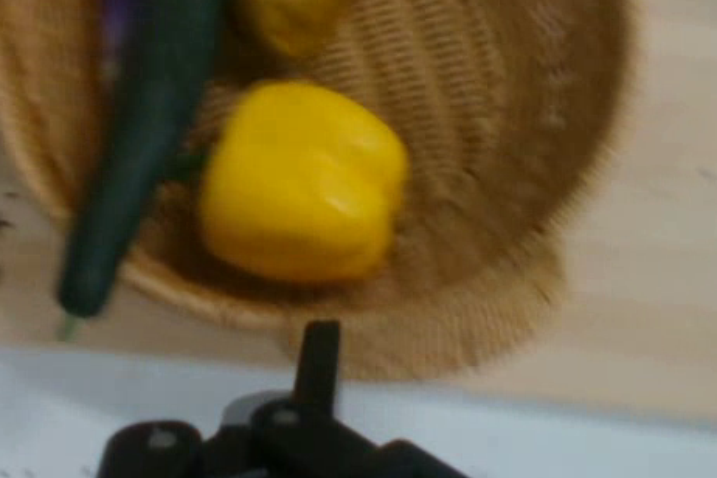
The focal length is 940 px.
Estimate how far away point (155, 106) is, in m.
0.361
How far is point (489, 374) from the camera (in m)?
0.399
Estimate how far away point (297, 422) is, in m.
0.127
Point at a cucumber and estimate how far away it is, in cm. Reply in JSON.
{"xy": [173, 47], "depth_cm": 37.5}
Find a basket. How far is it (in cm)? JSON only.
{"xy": [483, 39], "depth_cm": 44.5}
